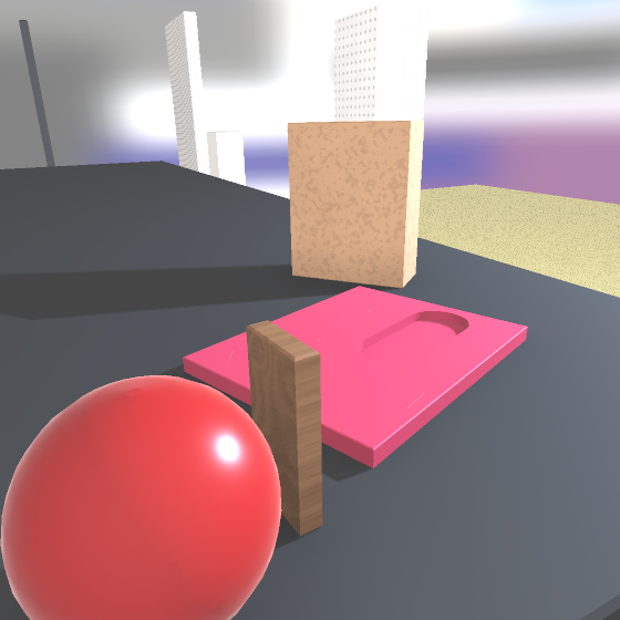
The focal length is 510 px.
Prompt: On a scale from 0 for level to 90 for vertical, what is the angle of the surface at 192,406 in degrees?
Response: 23

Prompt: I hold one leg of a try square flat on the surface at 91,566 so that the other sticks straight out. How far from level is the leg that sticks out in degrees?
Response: 27

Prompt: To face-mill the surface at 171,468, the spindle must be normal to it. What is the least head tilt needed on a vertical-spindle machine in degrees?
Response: 37

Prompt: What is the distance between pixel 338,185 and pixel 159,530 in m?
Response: 0.325

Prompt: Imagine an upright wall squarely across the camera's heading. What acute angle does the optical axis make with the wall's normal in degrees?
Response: 21

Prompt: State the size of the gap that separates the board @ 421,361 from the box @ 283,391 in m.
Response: 0.027

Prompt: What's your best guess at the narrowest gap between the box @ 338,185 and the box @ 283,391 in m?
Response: 0.235

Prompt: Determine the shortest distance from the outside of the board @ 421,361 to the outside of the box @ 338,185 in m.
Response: 0.030

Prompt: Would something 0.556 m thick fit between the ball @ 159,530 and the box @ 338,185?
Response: no

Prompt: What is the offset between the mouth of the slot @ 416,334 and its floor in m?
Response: 0.006

